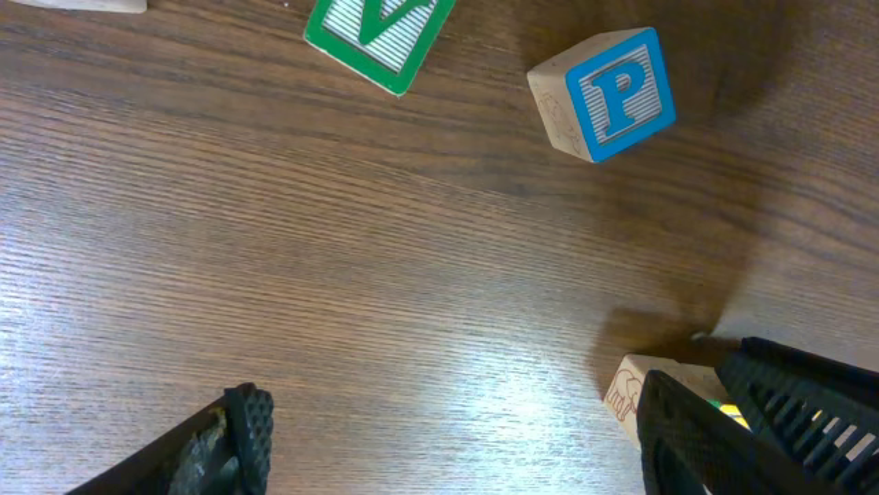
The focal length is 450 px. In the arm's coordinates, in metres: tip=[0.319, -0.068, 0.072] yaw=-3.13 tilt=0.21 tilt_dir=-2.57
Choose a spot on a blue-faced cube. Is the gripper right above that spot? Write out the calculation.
Blue-faced cube: at (599, 87)
Where the gripper would land: (400, 263)
Error right in the picture ≈ 0.057 m
Error up in the picture ≈ 0.064 m
Picture right, in the arm's axes = (cos(yaw), sin(yaw)) = (cos(-3.13), sin(-3.13)) = (-1.000, -0.012)
Picture up, in the arm's axes = (-sin(yaw), cos(yaw)) = (0.012, -1.000)
Move = error right × picture right + error up × picture up = 0.057 × (-1.000, -0.012) + 0.064 × (0.012, -1.000) = (-0.056, -0.065) m
New position = tip + move = (0.319, -0.068) + (-0.056, -0.065) = (0.263, -0.133) m
Distance to move = √((-0.056)² + (-0.065)²) = 0.086 m
Lined up (within 0.02 m)? 0.086 ≥ 0.02, so no
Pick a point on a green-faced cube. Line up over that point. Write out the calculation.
Green-faced cube: at (374, 33)
Where the gripper would land: (400, 263)
Error right in the picture ≈ -0.008 m
Error up in the picture ≈ 0.077 m
Picture right, in the arm's axes = (cos(yaw), sin(yaw)) = (cos(-3.13), sin(-3.13)) = (-1.000, -0.012)
Picture up, in the arm's axes = (-sin(yaw), cos(yaw)) = (0.012, -1.000)
Move = error right × picture right + error up × picture up = -0.008 × (-1.000, -0.012) + 0.077 × (0.012, -1.000) = (0.009, -0.077) m
New position = tip + move = (0.319, -0.068) + (0.009, -0.077) = (0.328, -0.145) m
Distance to move = √(0.009² + (-0.077)²) = 0.078 m
Lined up before moving (within 0.02 m)? 0.078 ≥ 0.02, so no
